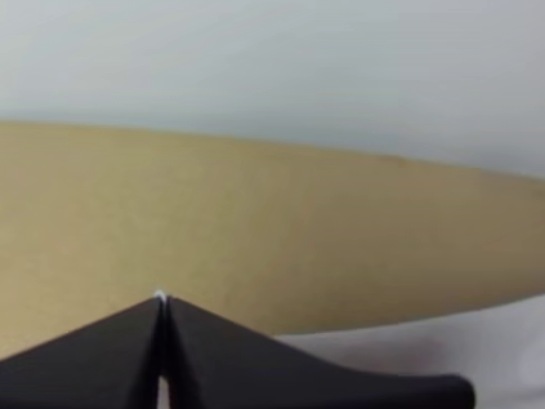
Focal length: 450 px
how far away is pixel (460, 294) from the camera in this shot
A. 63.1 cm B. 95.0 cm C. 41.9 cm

C.

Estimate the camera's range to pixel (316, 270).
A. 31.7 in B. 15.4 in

B.

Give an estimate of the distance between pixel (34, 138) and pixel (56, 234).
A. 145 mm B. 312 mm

A.

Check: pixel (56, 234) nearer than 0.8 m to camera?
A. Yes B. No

A.

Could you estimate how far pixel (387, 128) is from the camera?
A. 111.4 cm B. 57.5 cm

B.

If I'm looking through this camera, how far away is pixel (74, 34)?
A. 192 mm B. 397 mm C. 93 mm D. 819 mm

B.

